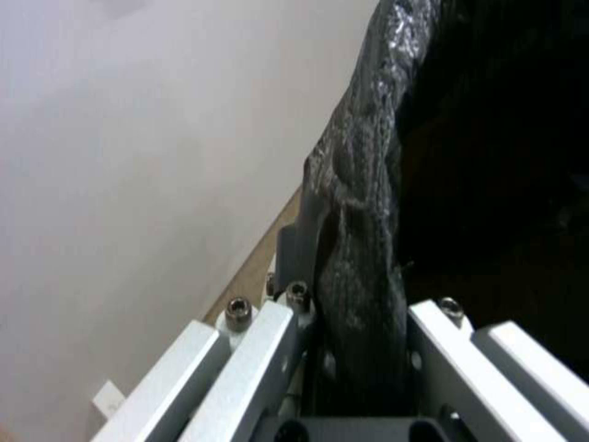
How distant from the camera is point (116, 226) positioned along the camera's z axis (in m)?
0.32

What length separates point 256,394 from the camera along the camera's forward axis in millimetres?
67

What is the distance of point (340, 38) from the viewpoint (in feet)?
2.38

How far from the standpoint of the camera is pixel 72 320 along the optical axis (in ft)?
1.00

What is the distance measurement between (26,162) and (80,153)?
41 millimetres

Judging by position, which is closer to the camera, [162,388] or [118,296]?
[162,388]

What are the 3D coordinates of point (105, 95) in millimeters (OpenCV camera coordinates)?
(-177, -87, 276)

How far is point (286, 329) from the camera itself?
3.34 inches

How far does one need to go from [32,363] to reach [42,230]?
0.10 m

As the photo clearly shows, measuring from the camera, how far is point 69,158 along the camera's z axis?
0.26 meters

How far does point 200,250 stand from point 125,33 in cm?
24.6

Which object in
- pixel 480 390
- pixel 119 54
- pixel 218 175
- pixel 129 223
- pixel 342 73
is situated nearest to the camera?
pixel 480 390

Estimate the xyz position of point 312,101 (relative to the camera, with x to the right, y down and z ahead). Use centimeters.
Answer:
(3.7, -20.0, 67.8)

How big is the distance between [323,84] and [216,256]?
0.40m

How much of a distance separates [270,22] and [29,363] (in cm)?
43.5

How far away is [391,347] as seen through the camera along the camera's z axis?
0.268ft

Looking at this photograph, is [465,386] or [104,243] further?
[104,243]

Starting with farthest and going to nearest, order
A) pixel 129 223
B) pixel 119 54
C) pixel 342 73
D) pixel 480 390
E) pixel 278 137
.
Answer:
pixel 342 73
pixel 278 137
pixel 129 223
pixel 119 54
pixel 480 390

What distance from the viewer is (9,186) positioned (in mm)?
230

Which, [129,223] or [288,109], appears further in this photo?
[288,109]

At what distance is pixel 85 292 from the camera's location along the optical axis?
309 mm

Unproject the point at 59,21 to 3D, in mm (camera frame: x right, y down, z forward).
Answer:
(-185, -116, 232)

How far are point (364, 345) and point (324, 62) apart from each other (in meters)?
0.67
